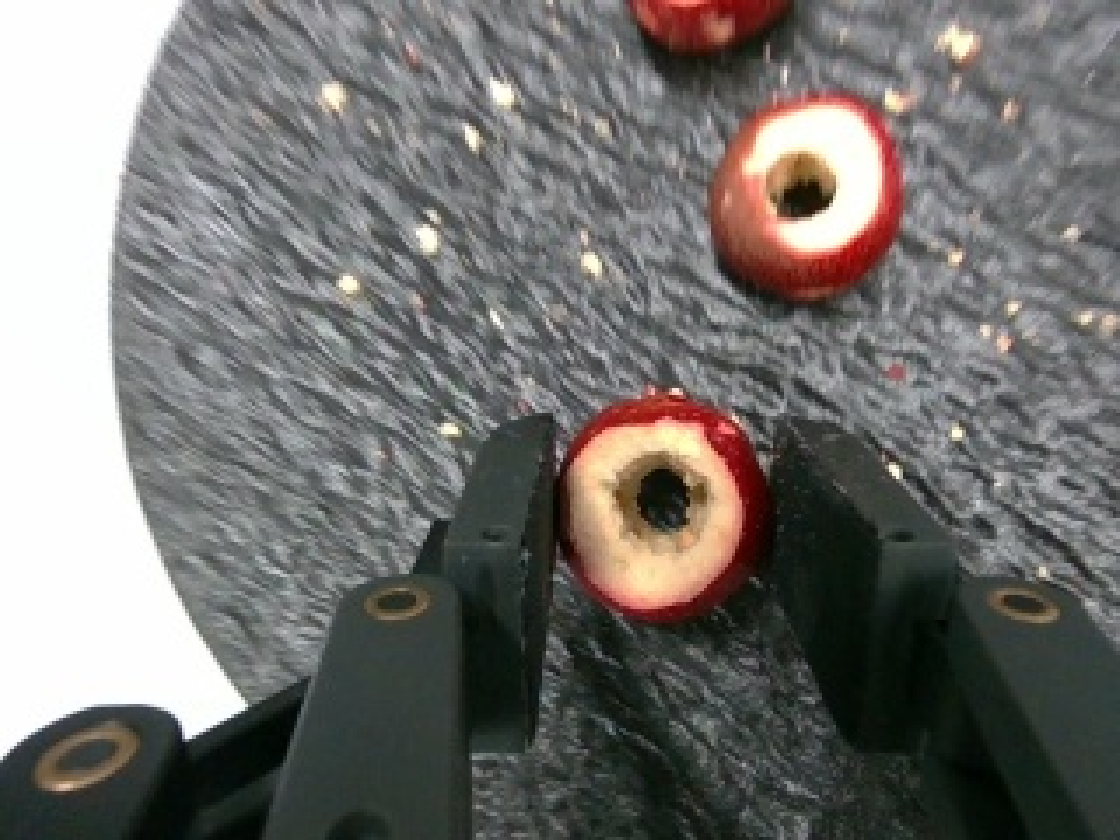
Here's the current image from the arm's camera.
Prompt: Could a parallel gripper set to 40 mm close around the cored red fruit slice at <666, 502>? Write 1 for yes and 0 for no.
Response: 1

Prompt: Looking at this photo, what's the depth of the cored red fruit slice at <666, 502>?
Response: 10.6 cm.

